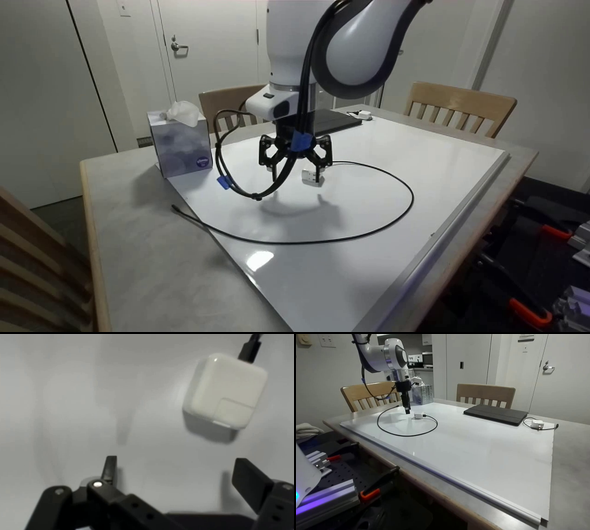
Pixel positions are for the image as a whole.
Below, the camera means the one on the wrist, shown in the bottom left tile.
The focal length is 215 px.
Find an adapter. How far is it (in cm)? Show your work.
Pixel: (227, 391)
Edges: (197, 366), (262, 390)
Size in pixels = sqrt((262 - 197)^2 + (390 - 366)^2) = 69 px
Real size ≈ 4.8 cm
Distance = focal length * real size / size in pixels = 215 * 4.8 / 69 = 15.0 cm
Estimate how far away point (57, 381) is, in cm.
16.6
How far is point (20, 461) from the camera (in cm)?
17.9
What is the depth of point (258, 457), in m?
0.193
